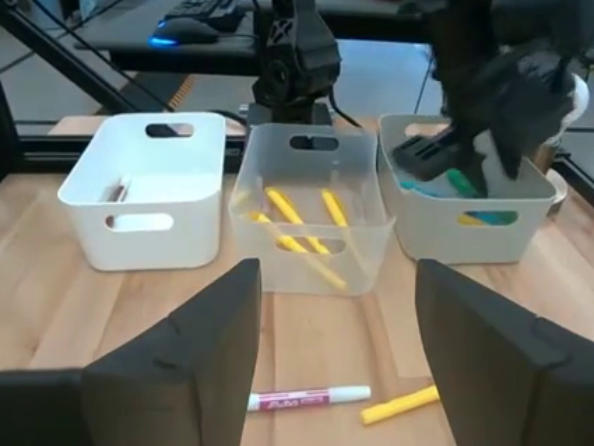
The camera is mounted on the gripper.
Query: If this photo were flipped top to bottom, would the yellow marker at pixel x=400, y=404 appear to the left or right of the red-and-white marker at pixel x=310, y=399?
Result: right
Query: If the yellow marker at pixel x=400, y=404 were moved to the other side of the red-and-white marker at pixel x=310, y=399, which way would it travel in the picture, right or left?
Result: left
